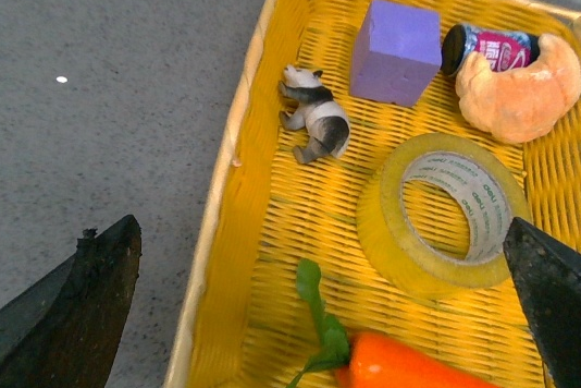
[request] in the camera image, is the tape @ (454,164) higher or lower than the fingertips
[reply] Higher
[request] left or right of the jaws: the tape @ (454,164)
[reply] Right
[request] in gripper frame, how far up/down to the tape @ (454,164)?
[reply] 0.099 m down
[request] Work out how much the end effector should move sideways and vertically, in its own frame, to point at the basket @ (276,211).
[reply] 0.011 m to the left / 0.128 m down
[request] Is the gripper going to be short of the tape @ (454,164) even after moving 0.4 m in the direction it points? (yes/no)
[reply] No
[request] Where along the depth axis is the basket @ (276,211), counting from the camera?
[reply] 0.316 m
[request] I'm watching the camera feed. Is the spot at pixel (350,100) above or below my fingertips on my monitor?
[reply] Above
